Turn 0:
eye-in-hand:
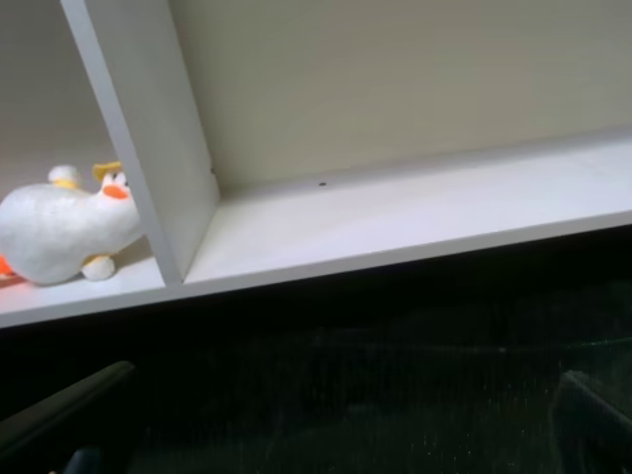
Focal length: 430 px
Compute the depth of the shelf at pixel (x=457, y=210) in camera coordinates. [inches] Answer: 13.4
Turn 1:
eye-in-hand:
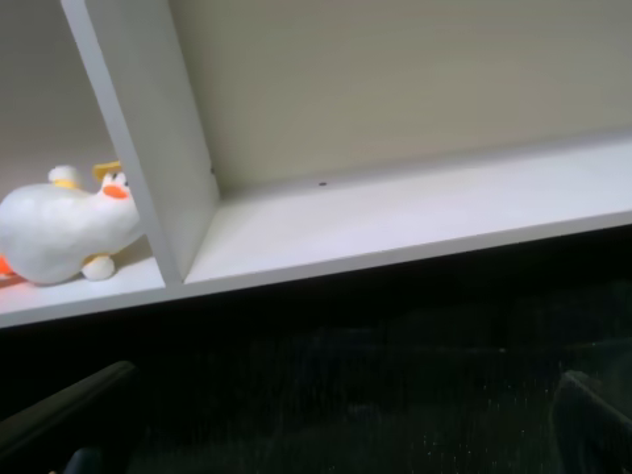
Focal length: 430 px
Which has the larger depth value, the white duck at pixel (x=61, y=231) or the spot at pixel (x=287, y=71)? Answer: spot at pixel (x=287, y=71)
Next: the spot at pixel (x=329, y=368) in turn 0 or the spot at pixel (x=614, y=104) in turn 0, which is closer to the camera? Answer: spot at pixel (x=329, y=368) in turn 0
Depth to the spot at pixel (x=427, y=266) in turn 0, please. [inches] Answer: 15.9
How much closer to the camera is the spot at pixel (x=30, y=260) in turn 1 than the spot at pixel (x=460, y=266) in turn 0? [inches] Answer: 3.0
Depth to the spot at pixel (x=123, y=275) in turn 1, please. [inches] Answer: 13.1
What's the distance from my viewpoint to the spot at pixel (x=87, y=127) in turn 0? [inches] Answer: 17.3
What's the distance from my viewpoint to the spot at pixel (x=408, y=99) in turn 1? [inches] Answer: 16.9
